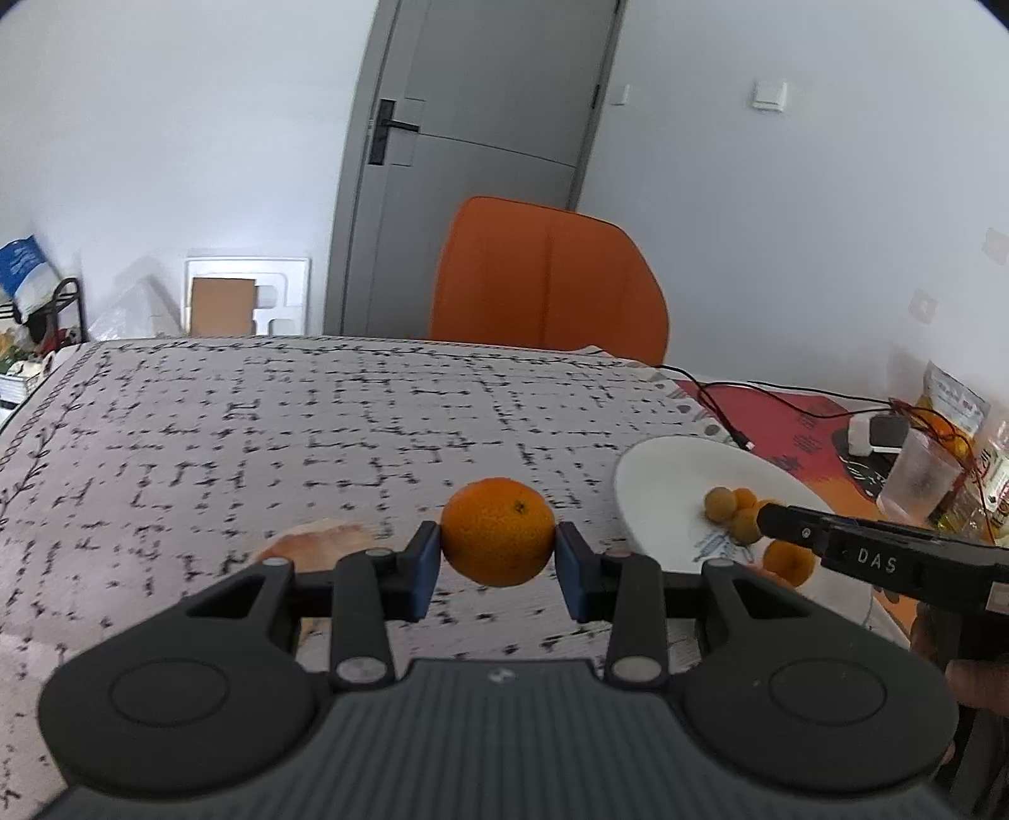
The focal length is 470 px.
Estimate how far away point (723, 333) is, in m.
1.059
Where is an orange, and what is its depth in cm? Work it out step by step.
Location: (495, 525)
Opposite edges: (441, 532), (553, 532)
Apparent size = 553 − 441 = 112 px
Actual size ≈ 3.4 cm
Distance = focal length × actual size ÷ apparent size = 470 × 3.4 ÷ 112 = 14.3 cm
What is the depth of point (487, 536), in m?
0.134
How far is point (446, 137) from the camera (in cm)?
139.6
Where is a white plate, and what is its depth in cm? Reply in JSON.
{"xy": [663, 479], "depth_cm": 32.4}
